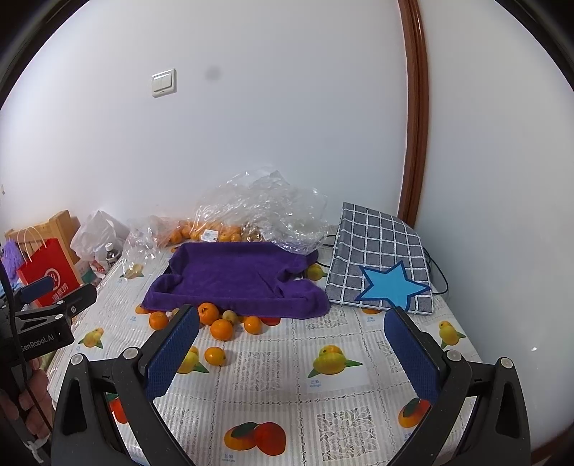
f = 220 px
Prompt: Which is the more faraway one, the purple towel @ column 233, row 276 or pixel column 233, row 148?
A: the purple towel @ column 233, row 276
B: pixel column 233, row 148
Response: B

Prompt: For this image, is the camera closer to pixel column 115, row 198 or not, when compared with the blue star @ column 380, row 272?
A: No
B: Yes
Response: A

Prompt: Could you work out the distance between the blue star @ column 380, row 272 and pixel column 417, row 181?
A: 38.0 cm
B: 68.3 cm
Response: A

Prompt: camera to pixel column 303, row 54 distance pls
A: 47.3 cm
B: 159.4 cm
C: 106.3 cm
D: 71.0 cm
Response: A

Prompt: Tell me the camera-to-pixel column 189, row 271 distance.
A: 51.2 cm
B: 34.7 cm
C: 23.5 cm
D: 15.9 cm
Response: A

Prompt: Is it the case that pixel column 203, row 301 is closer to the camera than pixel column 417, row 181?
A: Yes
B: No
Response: A

